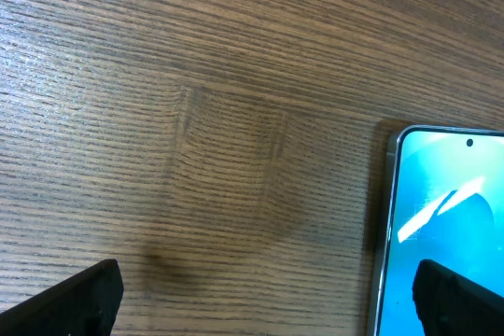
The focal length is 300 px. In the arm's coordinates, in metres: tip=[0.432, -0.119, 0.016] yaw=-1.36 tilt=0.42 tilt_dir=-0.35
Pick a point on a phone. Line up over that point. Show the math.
Phone: pixel (458, 168)
Going straight down, the gripper lands at: (253, 246)
Offset right in the image ≈ 0.089 m
Offset up in the image ≈ 0.031 m
Image right, in the arm's axes = (cos(yaw), sin(yaw)) = (cos(-1.36), sin(-1.36)) = (0.209, -0.978)
Image up, in the arm's axes = (-sin(yaw), cos(yaw)) = (0.978, 0.209)
Move = offset right × image right + offset up × image up = 0.089 × (0.209, -0.978) + 0.031 × (0.978, 0.209) = (0.049, -0.081) m
Target = tip + move = (0.432, -0.119) + (0.049, -0.081) = (0.481, -0.200) m
Length of the move = √(0.049² + (-0.081)²) = 0.095 m
Already lined up (within 0.02 m)? 0.095 ≥ 0.02, so no
